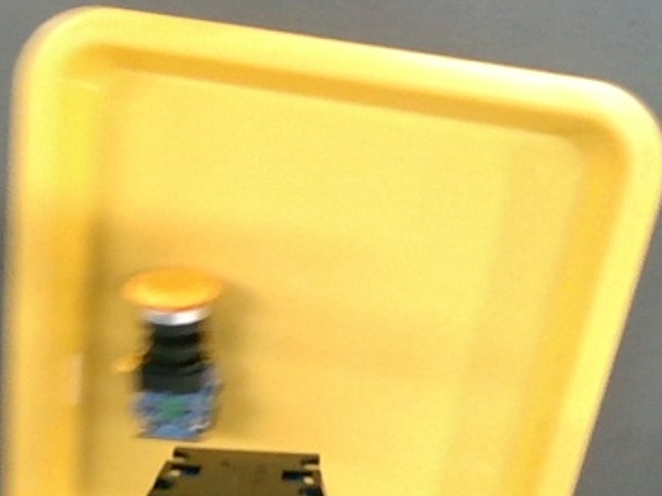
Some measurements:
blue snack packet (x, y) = can't see any blue snack packet
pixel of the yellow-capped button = <174, 293>
